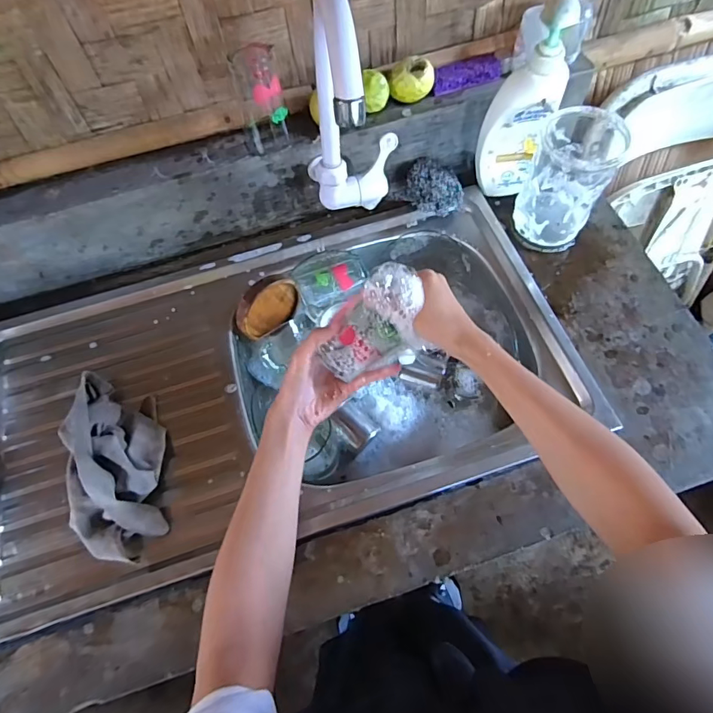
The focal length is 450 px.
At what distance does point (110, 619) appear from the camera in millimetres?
473

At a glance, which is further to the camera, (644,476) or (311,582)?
(311,582)

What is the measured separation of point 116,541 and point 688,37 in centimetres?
104.5

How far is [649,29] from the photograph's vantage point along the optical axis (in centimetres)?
66.8

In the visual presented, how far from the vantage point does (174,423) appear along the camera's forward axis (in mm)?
566

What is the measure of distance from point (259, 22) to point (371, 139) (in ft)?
0.61

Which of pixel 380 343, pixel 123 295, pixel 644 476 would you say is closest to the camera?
pixel 644 476

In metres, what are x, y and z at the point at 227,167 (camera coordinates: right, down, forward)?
(-0.167, -0.245, 0.588)

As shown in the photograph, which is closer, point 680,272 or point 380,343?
point 380,343

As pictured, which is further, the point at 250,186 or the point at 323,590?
the point at 250,186

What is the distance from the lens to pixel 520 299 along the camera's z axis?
605 millimetres

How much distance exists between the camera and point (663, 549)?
1.50 m

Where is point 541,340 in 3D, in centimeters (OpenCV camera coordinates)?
(23.6, -2.0, 58.0)

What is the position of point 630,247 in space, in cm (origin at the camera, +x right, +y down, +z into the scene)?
(38.6, -15.4, 64.1)

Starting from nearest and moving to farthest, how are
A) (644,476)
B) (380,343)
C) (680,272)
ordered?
(644,476)
(380,343)
(680,272)

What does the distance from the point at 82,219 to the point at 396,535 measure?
0.55m

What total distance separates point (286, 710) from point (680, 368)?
44.87 inches

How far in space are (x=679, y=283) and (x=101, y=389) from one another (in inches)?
46.76

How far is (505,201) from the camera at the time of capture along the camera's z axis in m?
0.68

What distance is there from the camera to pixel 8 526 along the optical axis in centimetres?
52.3

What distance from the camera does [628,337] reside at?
578mm

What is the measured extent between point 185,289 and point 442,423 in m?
0.41

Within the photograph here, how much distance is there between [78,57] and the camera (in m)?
0.52
